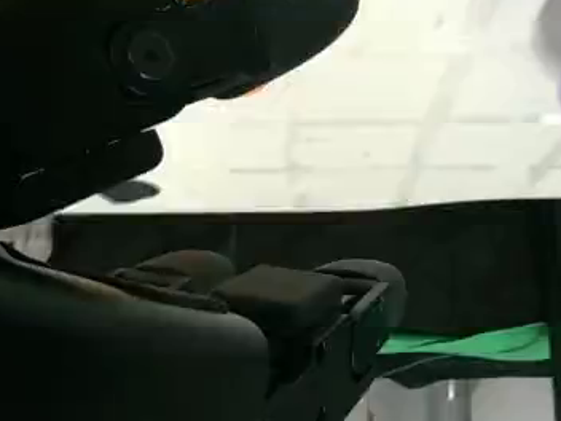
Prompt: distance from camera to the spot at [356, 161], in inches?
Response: 16.9 inches

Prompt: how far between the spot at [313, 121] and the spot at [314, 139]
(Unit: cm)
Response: 2.6 centimeters

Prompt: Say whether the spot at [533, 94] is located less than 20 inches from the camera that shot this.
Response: yes

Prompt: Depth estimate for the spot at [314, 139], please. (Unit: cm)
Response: 39.1 centimeters

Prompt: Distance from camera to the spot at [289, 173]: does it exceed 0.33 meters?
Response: yes

